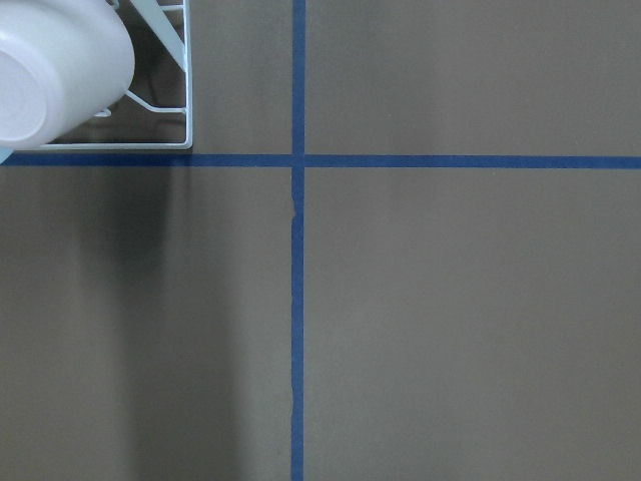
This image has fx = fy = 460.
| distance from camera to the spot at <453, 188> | 37.1 centimeters |
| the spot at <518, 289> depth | 37.7 centimeters |
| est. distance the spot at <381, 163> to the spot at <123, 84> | 19.2 centimeters |
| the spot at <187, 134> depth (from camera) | 35.2 centimeters |
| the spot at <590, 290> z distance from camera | 38.0 centimeters |
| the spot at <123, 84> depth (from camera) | 27.2 centimeters |
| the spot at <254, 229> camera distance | 36.7 centimeters |
